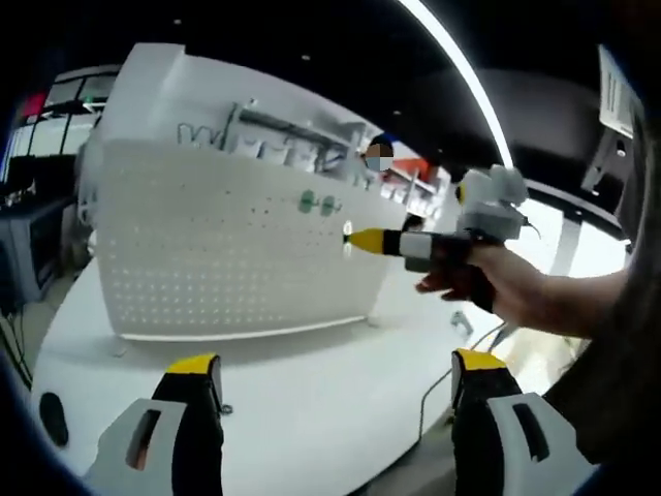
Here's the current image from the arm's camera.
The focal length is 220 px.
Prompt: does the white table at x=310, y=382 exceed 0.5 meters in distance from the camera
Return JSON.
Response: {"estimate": false}

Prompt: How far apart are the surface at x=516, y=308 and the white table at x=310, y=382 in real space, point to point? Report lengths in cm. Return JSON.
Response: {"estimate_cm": 36.9}

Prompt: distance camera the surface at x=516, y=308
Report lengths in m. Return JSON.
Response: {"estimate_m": 0.147}

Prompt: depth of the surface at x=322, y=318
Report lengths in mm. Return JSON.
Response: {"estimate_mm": 564}

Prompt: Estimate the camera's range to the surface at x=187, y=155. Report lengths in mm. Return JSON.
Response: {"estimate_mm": 261}

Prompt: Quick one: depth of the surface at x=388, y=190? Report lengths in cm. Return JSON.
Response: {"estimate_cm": 359.1}

